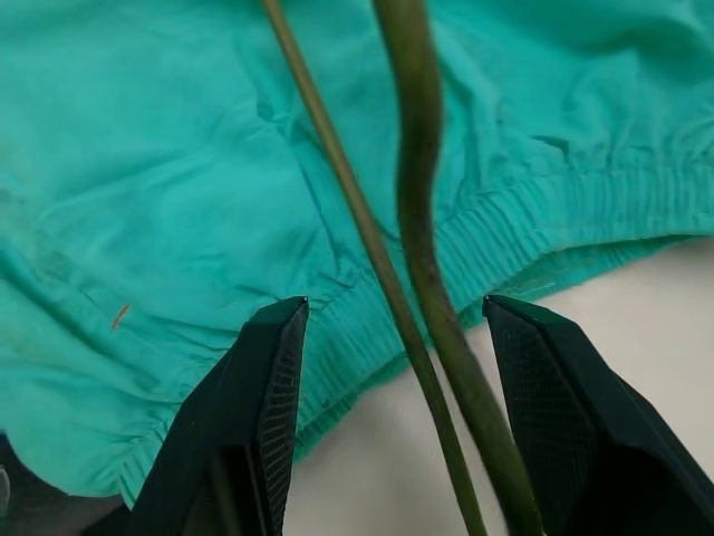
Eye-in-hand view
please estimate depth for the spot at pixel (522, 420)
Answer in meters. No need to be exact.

around 0.08 meters

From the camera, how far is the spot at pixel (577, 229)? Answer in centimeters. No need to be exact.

around 12 centimeters

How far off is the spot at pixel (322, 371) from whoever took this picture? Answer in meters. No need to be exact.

around 0.13 meters

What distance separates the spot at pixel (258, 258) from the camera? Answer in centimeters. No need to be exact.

around 13 centimeters

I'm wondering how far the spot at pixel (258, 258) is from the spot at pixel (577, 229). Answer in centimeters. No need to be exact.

around 9 centimeters

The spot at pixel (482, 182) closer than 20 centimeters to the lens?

yes

